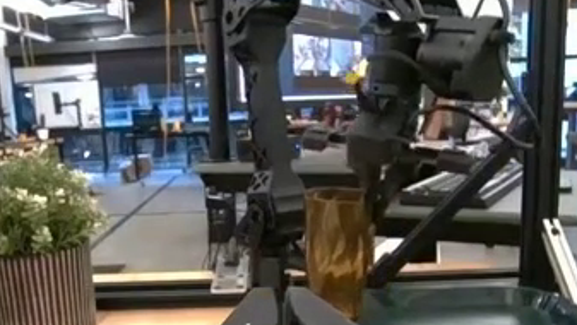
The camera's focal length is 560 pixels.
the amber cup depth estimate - 26 inches
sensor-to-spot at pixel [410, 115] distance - 23 inches
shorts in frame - no
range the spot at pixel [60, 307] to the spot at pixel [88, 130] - 204 inches
